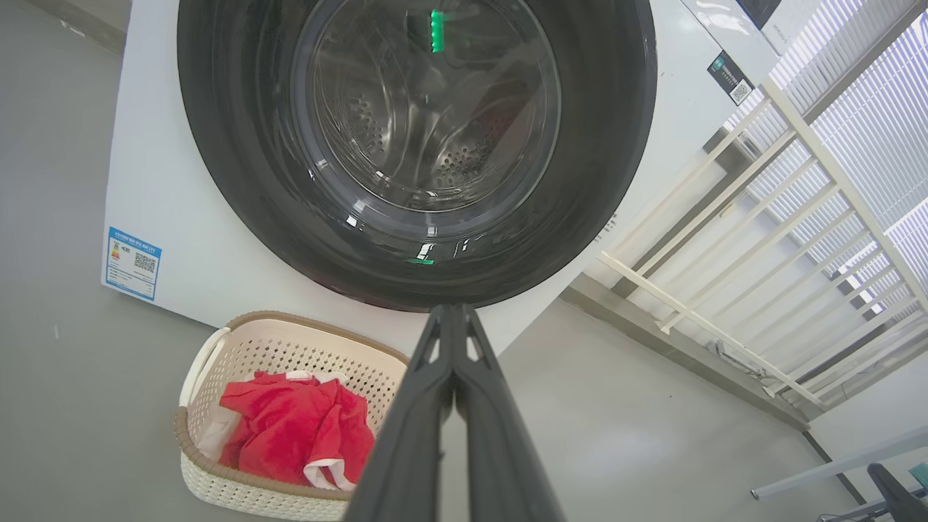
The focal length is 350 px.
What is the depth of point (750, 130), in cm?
141.7
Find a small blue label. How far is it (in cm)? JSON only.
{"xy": [133, 256], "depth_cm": 46.8}
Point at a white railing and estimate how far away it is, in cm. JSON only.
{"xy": [787, 323], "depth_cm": 202.9}
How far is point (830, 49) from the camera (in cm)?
127.4
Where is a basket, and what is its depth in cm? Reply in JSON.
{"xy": [272, 341], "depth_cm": 51.2}
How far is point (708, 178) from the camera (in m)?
1.569
